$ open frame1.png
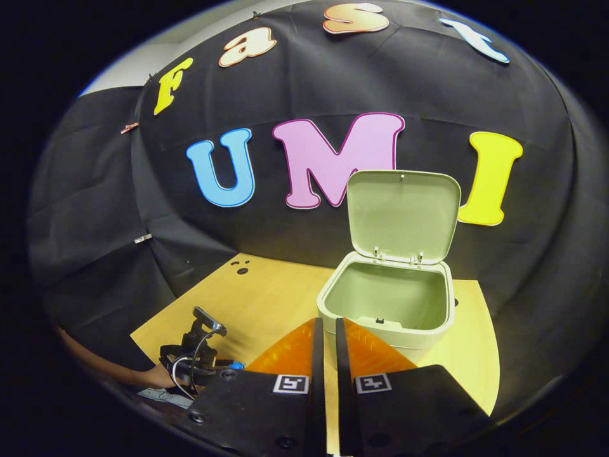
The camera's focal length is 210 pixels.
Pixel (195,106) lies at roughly 54 cm from the camera.
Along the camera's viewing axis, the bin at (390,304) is 44 cm out.
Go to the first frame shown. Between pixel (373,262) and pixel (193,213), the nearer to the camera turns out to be pixel (373,262).
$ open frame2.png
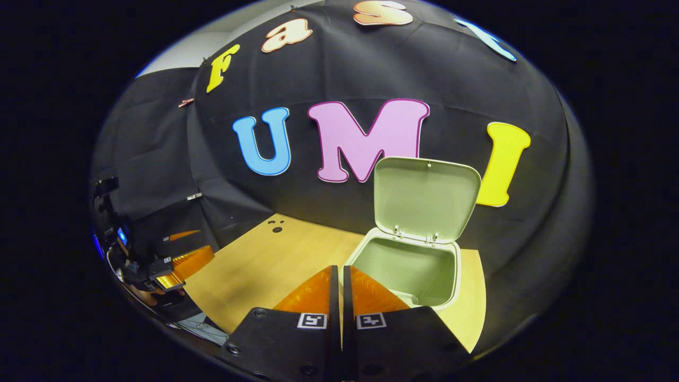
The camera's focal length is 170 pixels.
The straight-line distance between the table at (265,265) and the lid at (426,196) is 61 cm.
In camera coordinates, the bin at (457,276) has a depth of 20 cm.
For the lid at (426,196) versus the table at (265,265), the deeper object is the table.
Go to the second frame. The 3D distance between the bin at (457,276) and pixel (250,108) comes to 83 cm.
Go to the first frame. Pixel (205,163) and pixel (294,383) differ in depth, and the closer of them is pixel (294,383).
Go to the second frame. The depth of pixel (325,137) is 50 cm.
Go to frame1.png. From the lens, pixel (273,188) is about 64 cm away.
